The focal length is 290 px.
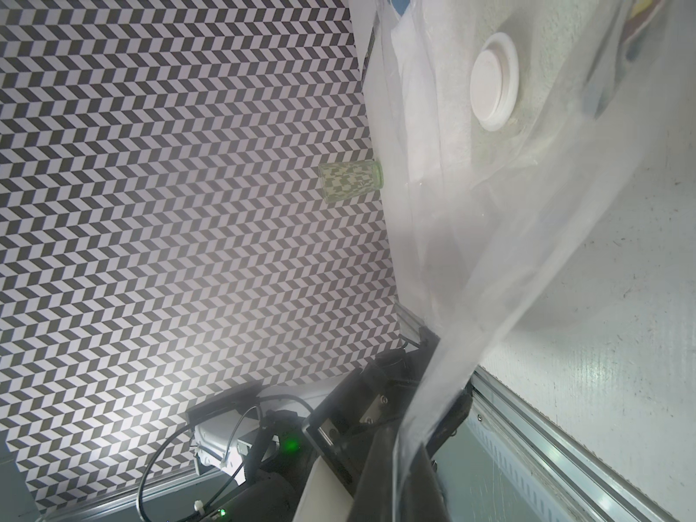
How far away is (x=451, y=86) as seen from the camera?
26.3 centimetres

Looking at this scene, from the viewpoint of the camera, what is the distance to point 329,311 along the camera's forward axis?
724 millimetres

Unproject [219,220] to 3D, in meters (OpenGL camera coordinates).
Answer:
(-0.272, 0.079, -0.644)

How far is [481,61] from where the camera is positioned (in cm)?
20.9

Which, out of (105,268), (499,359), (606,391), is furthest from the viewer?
(105,268)

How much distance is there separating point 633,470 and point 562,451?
0.212ft

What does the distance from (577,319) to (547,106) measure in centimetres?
14.1

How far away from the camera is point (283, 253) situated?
0.682 m

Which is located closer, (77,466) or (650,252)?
(650,252)

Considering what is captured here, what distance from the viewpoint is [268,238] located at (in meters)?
0.671

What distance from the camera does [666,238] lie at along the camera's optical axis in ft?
0.458

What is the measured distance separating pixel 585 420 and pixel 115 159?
0.788m

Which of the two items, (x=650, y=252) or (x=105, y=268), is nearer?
(x=650, y=252)

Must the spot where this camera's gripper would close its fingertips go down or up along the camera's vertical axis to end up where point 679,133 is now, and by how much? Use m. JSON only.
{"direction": "up", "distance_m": 0.107}

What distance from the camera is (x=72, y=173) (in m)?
0.576

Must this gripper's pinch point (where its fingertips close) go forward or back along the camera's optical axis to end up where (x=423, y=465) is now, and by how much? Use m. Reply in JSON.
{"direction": "back", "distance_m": 0.024}

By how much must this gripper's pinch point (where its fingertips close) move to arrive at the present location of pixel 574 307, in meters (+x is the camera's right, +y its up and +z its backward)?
(0.156, 0.021, -0.112)

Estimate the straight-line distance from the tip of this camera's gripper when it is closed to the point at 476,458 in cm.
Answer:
43.6

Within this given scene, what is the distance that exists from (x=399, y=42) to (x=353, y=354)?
619 millimetres

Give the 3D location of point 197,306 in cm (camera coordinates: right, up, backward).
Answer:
(-32.2, -9.3, -65.2)

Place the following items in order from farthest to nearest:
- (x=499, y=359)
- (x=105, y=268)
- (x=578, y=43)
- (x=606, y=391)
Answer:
(x=105, y=268) → (x=499, y=359) → (x=606, y=391) → (x=578, y=43)

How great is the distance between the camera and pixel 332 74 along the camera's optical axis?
65.6 centimetres

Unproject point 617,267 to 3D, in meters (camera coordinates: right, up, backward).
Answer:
(0.164, -0.004, -0.167)

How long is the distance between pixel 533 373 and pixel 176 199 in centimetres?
66.9

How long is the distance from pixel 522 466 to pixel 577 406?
13.5cm

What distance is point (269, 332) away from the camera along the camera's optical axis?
2.289ft
